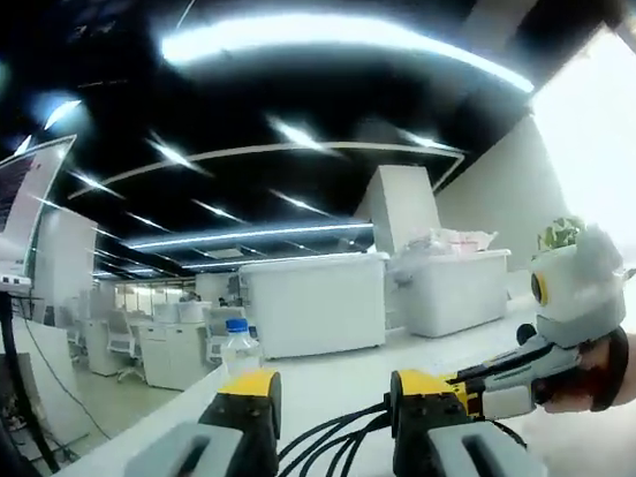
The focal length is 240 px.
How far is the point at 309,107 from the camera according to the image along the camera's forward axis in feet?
7.863

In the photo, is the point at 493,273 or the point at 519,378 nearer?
the point at 519,378

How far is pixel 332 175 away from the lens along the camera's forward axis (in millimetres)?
3644

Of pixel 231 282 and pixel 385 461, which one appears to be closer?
pixel 385 461

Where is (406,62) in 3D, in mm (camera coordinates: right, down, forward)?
(786, -1696, 1757)

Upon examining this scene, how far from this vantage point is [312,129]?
2721 mm

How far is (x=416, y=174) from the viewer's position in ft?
10.278

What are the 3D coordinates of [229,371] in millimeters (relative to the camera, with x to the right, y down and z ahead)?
(-128, 183, 288)

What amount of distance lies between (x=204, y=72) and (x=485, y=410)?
268.8 centimetres

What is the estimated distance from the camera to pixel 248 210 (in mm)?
4431

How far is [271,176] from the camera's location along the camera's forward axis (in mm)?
3602

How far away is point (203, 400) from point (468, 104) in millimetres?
3151

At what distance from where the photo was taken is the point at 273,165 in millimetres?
3374

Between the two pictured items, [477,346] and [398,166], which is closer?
[477,346]

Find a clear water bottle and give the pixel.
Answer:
[236,348]

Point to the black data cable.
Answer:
(325, 447)

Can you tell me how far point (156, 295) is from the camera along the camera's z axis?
429.9cm

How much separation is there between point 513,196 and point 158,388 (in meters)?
4.746

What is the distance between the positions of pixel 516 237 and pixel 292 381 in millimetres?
3031
